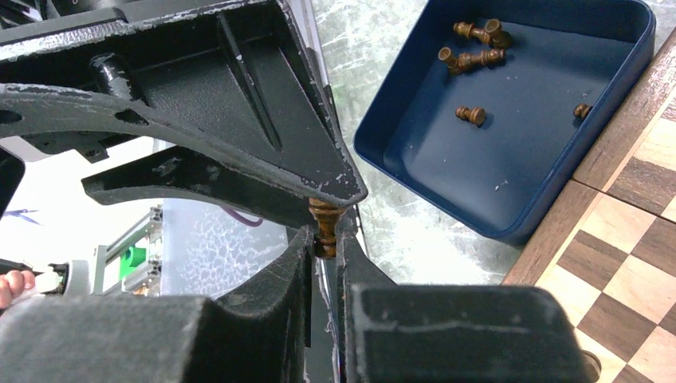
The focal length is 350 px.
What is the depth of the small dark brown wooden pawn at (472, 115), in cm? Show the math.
Physical size: about 2.7 cm
Edges: (456, 115), (485, 116)
Apparent size = sqrt((485 - 456)^2 + (116 - 115)^2) = 29 px
Depth = focal length * physical size / apparent size = 350 * 2.7 / 29 = 32.6 cm
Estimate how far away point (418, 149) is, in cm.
37.0
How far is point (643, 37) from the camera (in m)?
0.214
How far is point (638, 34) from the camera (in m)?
0.249
